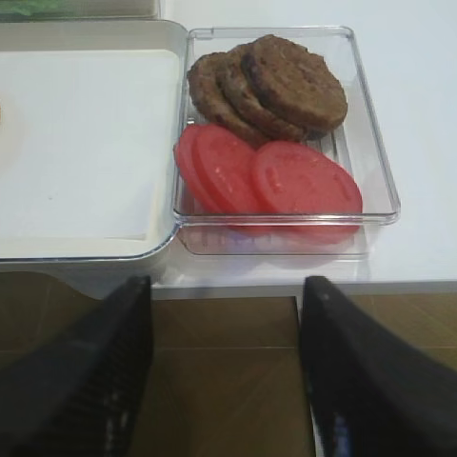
### What planar move lines the claw up with the red slice at pixel (184,148), no forward motion, in millimeters? Just the number. Positive means left and up.
25, 1

### Say the move that gets the fingers lined up with the round brown meat patty at pixel (292,81). Answer in millimeters. Just the number. Positive means left and up.
-49, 33

### Estimate how much forward motion is left before the fingertips draw even with the round brown meat patty at pixel (292,81). Answer in millimeters. Just the number.
249

### How far should the end effector advance along its axis to be level with the red slice at pixel (184,148), in millimeters? Just the number.
174

